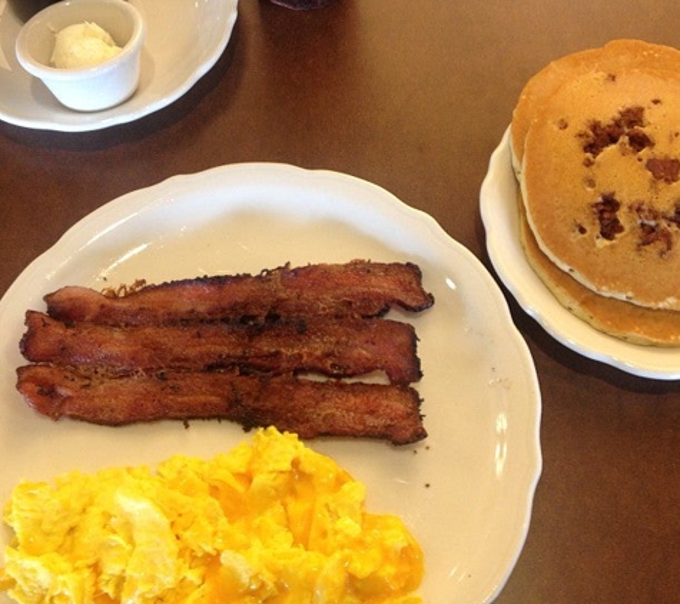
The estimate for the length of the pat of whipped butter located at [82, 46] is 33 millimetres.
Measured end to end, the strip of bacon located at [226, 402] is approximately 181 millimetres.
